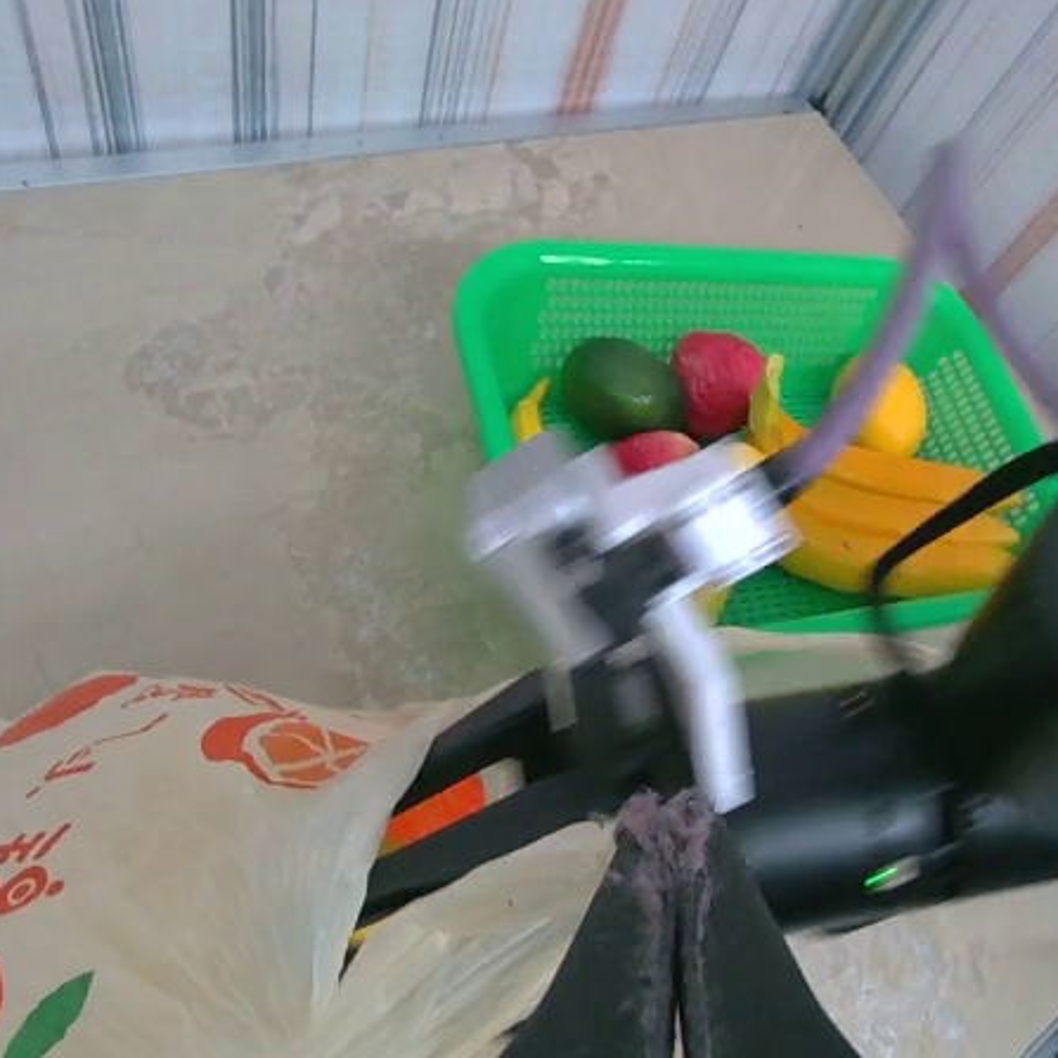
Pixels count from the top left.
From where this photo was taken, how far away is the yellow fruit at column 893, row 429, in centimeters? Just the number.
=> 63.3
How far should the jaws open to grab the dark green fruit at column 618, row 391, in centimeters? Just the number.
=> 7.2
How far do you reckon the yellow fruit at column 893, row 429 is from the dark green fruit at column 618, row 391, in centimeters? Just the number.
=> 20.1
